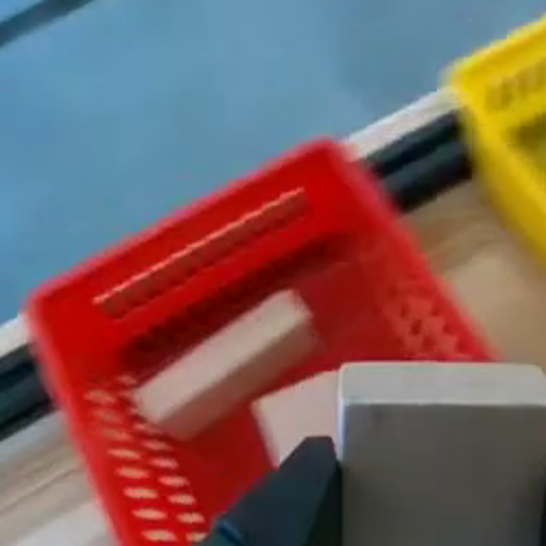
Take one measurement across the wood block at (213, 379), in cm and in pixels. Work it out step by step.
Actual size ≈ 6.2 cm
Opposite edges: (151, 421), (311, 315)
Apparent size = √((311 - 151)² + (421 - 315)²) = 192 px
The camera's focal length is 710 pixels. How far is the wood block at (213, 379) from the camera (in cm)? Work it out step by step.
Distance = focal length × actual size / apparent size = 710 × 6.2 / 192 = 22.9 cm
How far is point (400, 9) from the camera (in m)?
1.13
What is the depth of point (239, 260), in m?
0.24
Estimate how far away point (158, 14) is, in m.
1.19
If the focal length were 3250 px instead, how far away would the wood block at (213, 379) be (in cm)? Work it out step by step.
Distance = focal length × actual size / apparent size = 3250 × 6.2 / 192 = 104.9 cm
